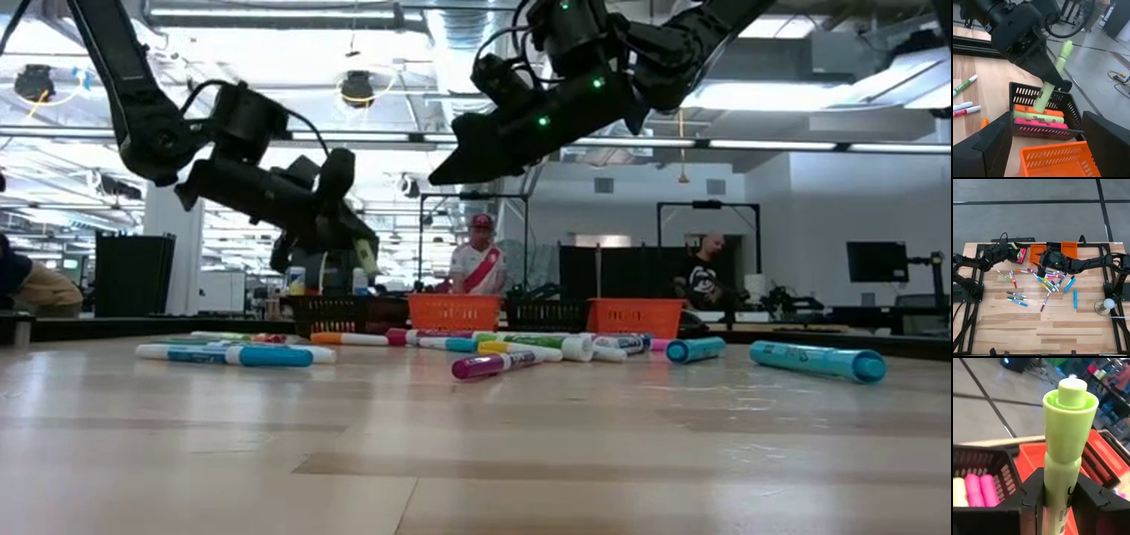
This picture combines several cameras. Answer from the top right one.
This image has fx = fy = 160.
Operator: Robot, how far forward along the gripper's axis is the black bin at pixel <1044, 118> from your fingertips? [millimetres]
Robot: 205
